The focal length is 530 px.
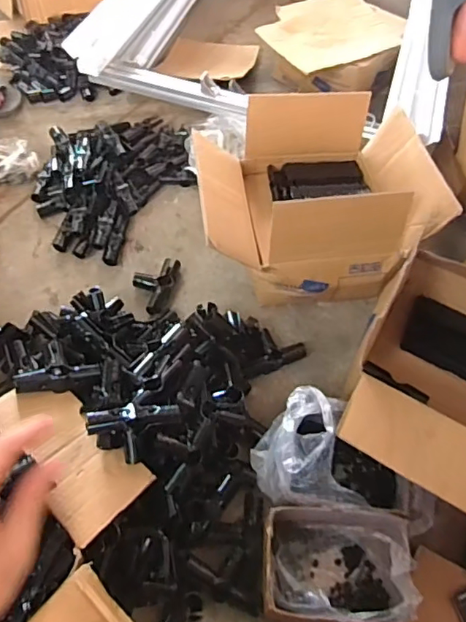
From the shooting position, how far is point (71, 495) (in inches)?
28.74

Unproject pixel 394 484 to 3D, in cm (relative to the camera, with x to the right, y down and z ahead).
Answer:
(27.2, 29.3, 89.3)

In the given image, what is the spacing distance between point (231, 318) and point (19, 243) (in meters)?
0.508

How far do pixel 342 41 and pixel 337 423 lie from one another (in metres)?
1.211

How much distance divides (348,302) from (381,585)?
1.794ft

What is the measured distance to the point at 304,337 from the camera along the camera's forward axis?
1068 mm

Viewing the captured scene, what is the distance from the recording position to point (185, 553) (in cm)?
79.0

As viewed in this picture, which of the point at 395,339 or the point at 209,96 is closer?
the point at 395,339

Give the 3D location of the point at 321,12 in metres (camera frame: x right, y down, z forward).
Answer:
(0.258, -0.878, 1.559)

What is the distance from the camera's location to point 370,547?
832 mm

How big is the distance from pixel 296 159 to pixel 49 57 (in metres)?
0.822

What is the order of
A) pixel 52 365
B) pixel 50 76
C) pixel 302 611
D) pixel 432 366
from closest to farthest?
pixel 302 611, pixel 52 365, pixel 432 366, pixel 50 76

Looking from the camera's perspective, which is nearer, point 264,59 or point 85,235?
point 85,235

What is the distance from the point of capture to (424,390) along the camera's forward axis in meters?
1.014

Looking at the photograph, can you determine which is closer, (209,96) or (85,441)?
(85,441)

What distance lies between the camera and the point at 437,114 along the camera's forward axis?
1.227 m

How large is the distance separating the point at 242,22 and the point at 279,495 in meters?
1.591

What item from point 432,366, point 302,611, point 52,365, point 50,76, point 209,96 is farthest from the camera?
point 50,76

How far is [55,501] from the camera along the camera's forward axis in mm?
722

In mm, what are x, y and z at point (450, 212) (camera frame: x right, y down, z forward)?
(399, -182, 976)

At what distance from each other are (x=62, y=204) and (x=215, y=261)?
37.8cm

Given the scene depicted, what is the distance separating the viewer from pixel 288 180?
1.182 m

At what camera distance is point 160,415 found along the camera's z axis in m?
0.774
